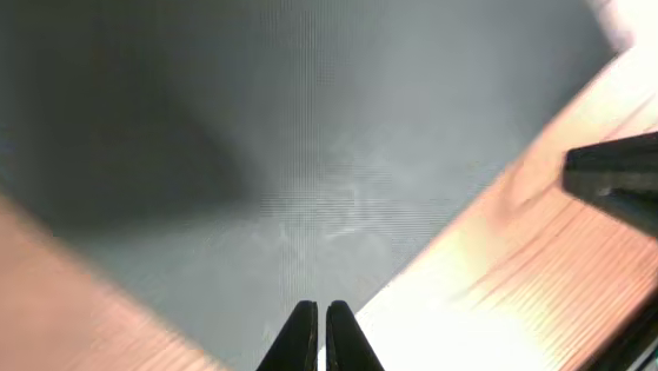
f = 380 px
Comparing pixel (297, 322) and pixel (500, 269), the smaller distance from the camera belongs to pixel (297, 322).
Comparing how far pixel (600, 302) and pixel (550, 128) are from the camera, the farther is pixel (600, 302).
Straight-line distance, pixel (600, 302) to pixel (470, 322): 11.7 cm.
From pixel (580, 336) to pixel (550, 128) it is 16.9 cm.
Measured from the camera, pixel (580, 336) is 30.1 cm away.
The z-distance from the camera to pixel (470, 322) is 27.0 cm.
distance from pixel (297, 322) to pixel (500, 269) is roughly 23.0 cm
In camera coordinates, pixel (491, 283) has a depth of 26.9 cm.
